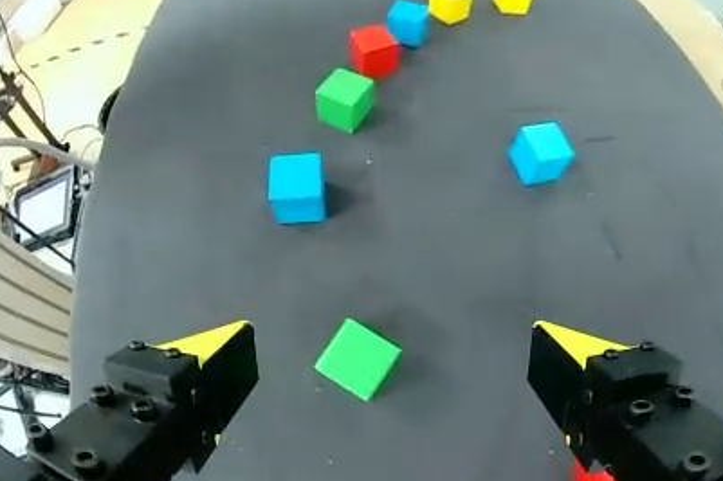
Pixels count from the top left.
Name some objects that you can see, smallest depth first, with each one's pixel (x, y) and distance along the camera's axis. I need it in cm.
1. green cube: [356, 359]; 16.3 cm
2. blue cube: [296, 182]; 20.6 cm
3. blue cube: [539, 154]; 23.6 cm
4. green cube: [343, 101]; 24.3 cm
5. red cube: [374, 51]; 27.5 cm
6. blue cube: [408, 22]; 30.1 cm

